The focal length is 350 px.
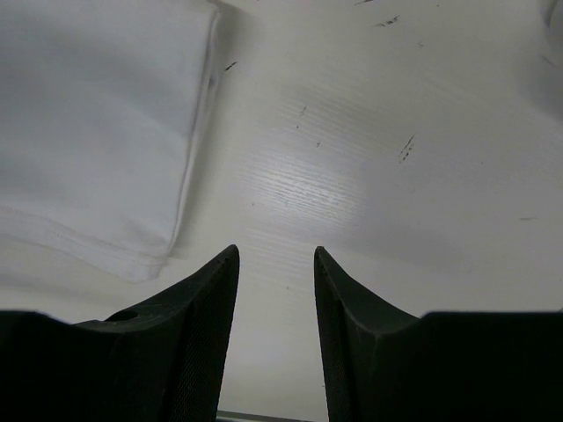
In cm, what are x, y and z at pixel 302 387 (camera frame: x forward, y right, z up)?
(36.0, 1.3, -18.7)

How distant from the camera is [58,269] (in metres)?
0.25

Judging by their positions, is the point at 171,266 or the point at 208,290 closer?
the point at 208,290

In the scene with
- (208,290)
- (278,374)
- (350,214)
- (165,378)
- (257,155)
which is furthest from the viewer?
(278,374)

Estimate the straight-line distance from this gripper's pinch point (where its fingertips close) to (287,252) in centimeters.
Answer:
10.8

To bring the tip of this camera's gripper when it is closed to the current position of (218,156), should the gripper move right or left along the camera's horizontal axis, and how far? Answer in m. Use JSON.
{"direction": "left", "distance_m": 0.037}

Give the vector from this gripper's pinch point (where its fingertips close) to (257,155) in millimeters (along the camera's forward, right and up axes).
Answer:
(62, -14, 52)

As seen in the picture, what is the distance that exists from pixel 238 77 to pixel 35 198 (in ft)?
0.49

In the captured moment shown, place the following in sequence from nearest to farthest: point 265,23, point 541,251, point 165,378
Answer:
1. point 165,378
2. point 265,23
3. point 541,251

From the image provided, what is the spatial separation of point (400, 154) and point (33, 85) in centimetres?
21.0

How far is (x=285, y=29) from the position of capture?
174 millimetres

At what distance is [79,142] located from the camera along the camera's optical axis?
0.20 metres

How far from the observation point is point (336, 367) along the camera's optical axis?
78mm

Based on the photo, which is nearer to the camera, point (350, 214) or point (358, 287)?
point (358, 287)

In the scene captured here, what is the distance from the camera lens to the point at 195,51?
17.6 centimetres

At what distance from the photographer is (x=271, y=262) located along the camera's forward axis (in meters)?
0.26

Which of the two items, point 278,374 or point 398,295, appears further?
point 278,374

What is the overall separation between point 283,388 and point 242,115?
290 millimetres

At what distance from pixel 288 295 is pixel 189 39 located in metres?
0.20

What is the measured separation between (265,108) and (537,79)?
16.0cm

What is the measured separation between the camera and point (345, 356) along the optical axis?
0.07 m

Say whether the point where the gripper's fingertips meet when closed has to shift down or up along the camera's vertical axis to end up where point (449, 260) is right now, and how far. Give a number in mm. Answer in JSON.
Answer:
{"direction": "down", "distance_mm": 23}

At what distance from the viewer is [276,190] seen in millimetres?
226

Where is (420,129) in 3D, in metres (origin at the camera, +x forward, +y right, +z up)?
(0.211, 0.080, 0.048)

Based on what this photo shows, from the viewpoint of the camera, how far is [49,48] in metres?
0.17

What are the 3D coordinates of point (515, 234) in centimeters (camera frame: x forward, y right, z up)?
(26.4, 17.5, -2.0)

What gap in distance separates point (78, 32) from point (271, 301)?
0.22 m
